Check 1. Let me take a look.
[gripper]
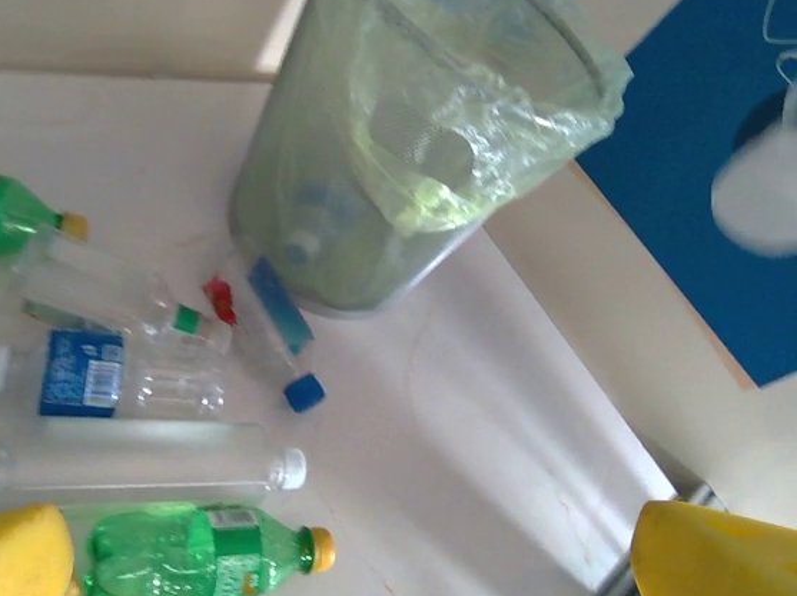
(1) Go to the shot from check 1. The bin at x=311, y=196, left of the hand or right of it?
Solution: Left
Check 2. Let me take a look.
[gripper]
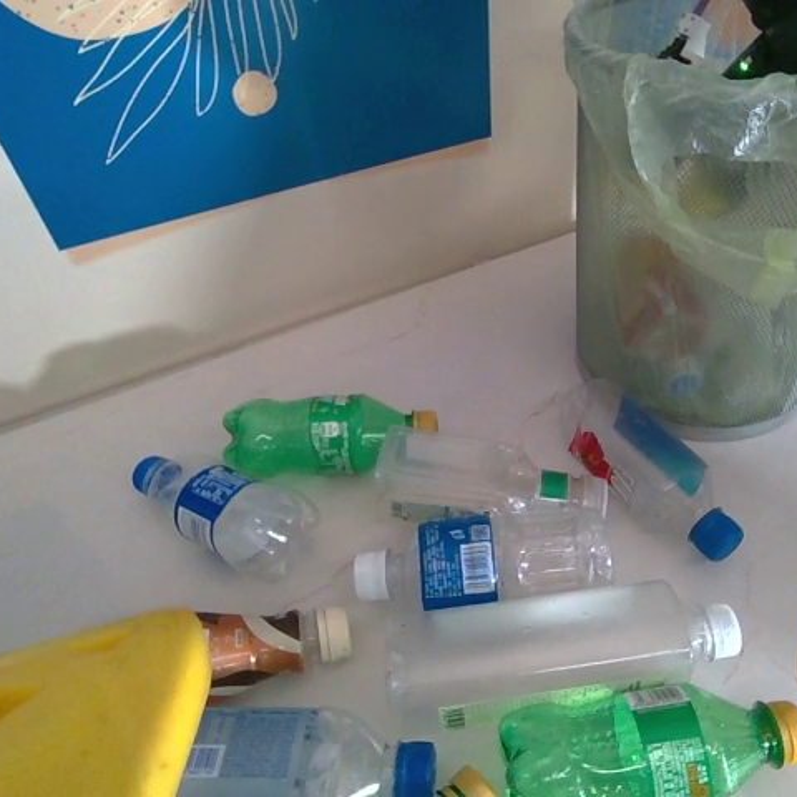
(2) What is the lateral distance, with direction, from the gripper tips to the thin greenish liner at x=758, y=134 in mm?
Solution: Right: 135 mm
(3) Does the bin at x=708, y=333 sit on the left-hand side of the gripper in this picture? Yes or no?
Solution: No
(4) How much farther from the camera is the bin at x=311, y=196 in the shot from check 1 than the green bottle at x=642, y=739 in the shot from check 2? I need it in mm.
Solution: 146 mm
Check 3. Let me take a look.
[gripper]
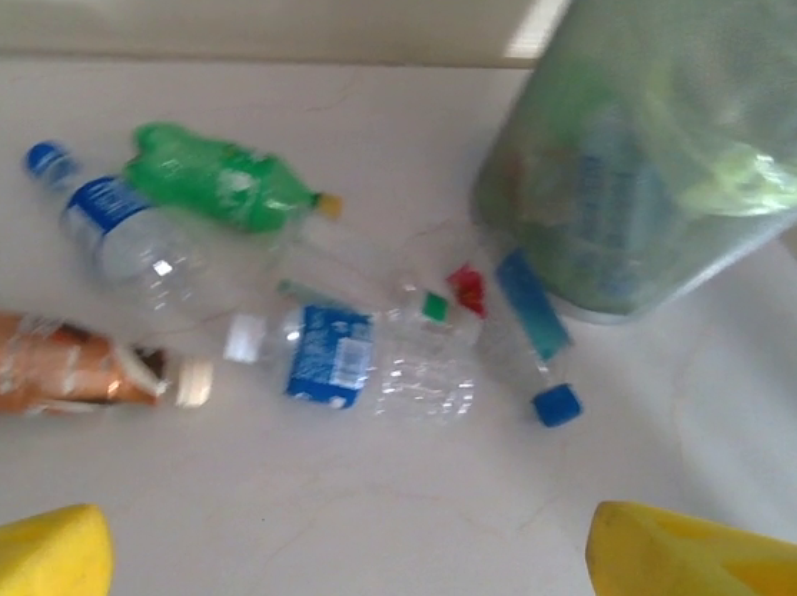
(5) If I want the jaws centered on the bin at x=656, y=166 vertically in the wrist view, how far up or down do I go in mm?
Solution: Up: 9 mm
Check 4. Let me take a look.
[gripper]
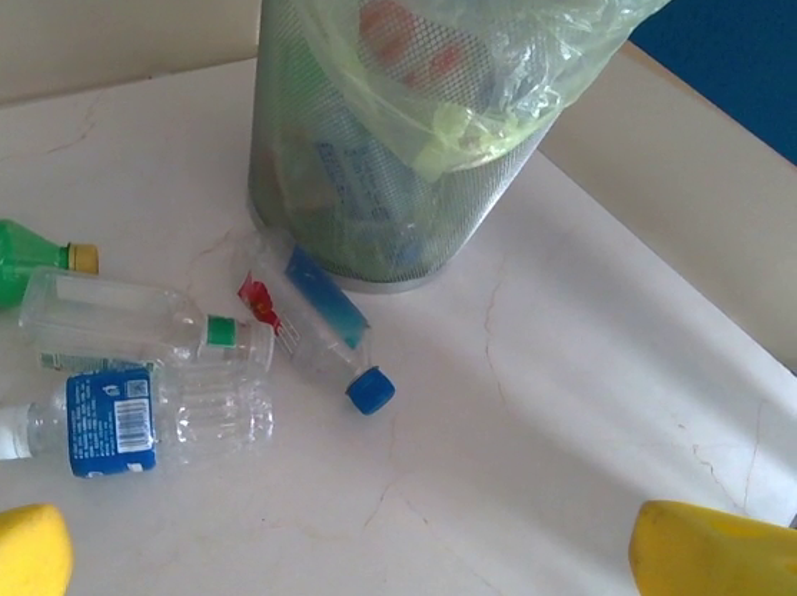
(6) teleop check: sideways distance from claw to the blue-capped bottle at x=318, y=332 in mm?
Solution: Left: 20 mm
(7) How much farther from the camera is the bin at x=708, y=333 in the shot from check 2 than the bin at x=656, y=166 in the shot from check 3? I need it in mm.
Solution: 103 mm
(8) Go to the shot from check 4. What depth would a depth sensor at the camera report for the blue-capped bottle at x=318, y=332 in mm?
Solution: 414 mm
